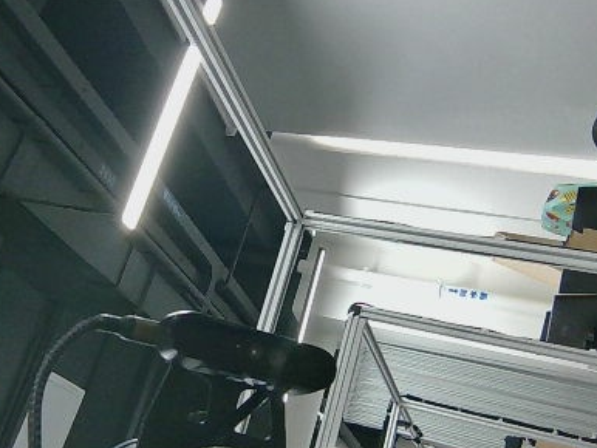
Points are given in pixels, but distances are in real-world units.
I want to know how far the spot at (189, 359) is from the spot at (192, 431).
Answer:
3.9 cm
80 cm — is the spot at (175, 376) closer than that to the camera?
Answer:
Yes
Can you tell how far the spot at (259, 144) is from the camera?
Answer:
122.8 cm
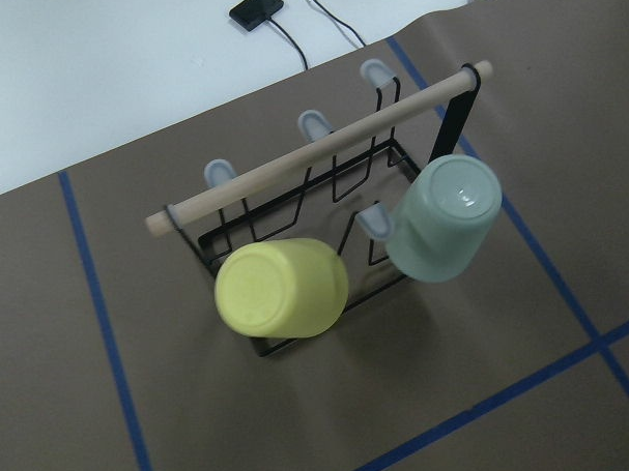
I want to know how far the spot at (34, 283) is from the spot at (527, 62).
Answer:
57.6 cm
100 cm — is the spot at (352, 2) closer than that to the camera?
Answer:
Yes
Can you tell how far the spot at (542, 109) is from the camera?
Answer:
54.0 cm
